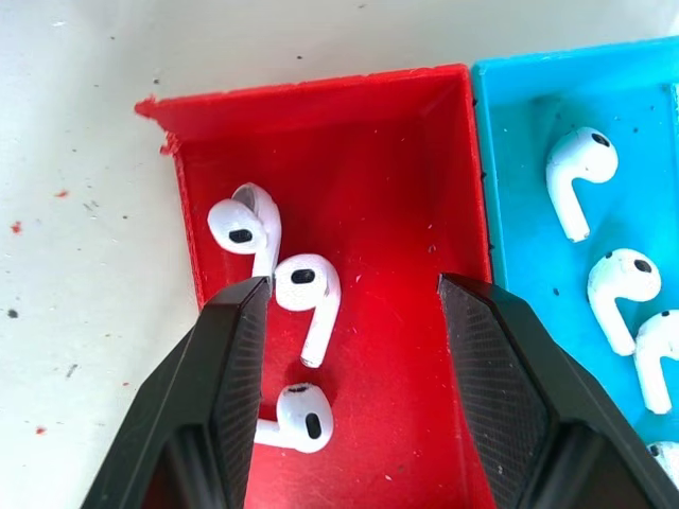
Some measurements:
(1) What's the camera depth reading for the red tray at column 393, row 191? A rough figure will do.
Solution: 13 cm
(2) Estimate how far from the lens pixel column 282, row 163 is. A rough figure will do.
Solution: 12 cm
(3) Checking: how far is pixel column 243, row 37 from my camera right now? A rough figure will do.
Solution: 12 cm
(4) The red tray at column 393, row 191 from pixel column 114, row 207, distance? A rough figure will do.
Solution: 8 cm
(5) Camera-to-pixel column 196, row 240 range? A rough figure will do.
Solution: 12 cm
(6) How much distance separates the camera from pixel column 139, row 37? A rough figure will do.
Solution: 12 cm
